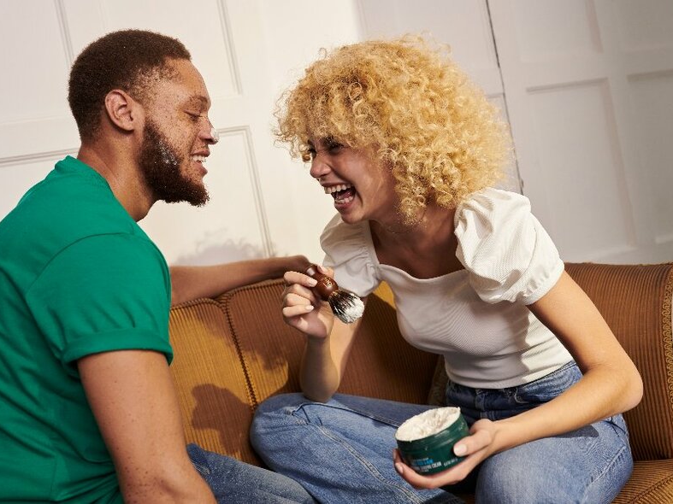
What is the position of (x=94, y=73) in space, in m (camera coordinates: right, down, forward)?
(-0.45, -0.33, 1.53)

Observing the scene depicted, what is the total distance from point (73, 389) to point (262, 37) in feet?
4.86

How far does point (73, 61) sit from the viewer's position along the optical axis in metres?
2.22

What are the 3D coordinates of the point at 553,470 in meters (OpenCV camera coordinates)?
(0.39, 0.39, 1.46)

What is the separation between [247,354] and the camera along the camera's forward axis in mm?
2057

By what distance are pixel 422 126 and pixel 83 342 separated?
904mm

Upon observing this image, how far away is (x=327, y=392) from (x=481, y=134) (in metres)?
0.70

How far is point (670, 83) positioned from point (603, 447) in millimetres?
2097

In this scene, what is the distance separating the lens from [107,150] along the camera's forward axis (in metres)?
1.51

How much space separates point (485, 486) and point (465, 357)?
0.40 meters

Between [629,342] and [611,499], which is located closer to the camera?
[611,499]

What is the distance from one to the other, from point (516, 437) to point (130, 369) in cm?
69

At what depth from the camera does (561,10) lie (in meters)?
3.05

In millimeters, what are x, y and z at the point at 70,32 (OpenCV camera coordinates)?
(-720, -596, 2214)

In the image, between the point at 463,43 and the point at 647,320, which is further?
the point at 463,43

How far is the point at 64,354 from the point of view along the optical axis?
1.16 metres

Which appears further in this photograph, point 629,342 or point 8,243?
point 629,342

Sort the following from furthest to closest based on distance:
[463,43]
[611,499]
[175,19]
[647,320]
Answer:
[463,43]
[175,19]
[647,320]
[611,499]

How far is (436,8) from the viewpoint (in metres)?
2.82

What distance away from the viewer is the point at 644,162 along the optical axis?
10.4 ft

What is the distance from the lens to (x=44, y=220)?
123 cm

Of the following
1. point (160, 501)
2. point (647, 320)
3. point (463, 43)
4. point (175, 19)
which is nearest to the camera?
point (160, 501)

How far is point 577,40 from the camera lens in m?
3.07
